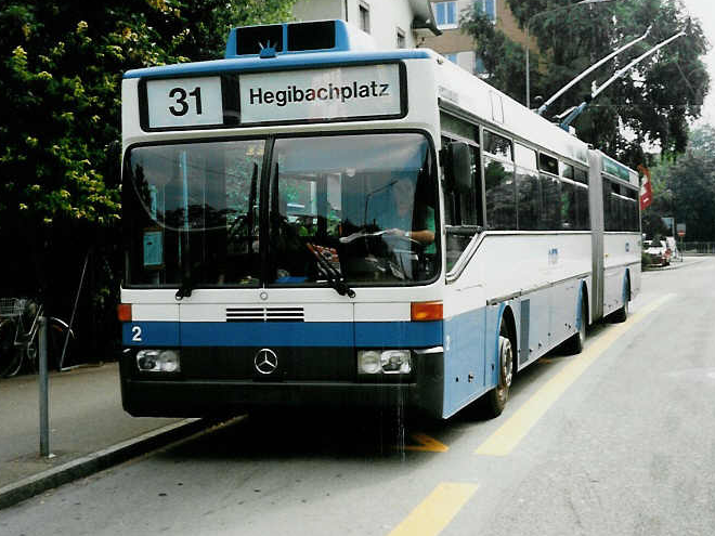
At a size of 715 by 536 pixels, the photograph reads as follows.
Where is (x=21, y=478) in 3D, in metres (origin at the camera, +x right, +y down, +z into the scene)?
(-2.26, 1.41, 6.79)

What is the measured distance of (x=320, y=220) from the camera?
278 inches

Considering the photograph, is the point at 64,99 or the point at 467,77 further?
the point at 64,99

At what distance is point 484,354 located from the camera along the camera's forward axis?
8349 millimetres

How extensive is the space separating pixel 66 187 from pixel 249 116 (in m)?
4.75

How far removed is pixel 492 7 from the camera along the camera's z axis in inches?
2379

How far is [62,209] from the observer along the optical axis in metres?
11.2

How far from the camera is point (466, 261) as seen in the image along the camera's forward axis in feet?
25.6

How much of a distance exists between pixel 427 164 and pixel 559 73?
38.1m

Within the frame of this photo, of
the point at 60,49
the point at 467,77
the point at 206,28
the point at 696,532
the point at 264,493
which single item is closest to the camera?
the point at 696,532

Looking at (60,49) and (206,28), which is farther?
(206,28)

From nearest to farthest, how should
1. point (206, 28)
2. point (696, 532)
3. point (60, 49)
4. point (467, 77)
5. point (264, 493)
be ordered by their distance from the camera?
point (696, 532)
point (264, 493)
point (467, 77)
point (60, 49)
point (206, 28)

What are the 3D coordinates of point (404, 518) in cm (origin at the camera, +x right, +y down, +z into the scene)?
(27, 142, 574)

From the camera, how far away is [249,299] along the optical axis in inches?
280

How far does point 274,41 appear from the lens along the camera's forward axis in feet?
26.0

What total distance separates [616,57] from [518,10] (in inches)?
197

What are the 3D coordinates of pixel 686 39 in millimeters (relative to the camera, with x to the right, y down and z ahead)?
(13701, -9526, 42014)

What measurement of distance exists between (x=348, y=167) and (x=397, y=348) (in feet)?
4.27

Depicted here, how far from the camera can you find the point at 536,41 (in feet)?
146

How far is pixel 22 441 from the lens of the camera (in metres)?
8.13

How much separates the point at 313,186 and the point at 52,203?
511 centimetres

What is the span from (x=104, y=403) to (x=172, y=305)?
3.10m
